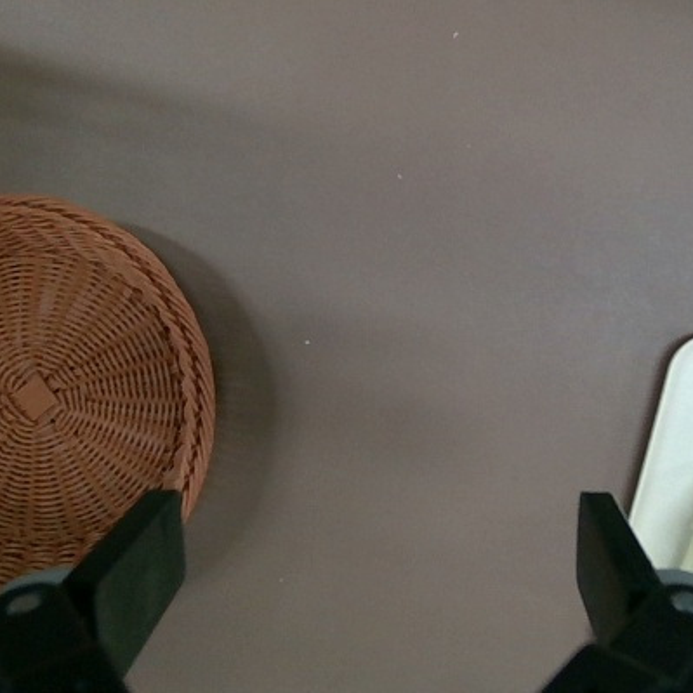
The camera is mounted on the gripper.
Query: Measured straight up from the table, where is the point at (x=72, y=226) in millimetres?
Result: 57 millimetres
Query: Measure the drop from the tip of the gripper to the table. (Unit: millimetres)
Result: 336 millimetres
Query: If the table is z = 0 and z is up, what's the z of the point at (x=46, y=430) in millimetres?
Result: 17 millimetres
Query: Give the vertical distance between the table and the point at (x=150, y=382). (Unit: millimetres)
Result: 16 millimetres
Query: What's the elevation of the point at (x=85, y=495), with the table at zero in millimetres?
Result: 16 millimetres
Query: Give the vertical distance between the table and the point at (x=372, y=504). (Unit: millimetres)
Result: 0 millimetres
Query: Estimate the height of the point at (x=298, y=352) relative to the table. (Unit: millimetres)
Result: 0 millimetres
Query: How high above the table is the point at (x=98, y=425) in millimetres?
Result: 17 millimetres
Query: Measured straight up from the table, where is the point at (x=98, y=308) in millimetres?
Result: 16 millimetres
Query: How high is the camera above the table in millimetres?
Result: 499 millimetres
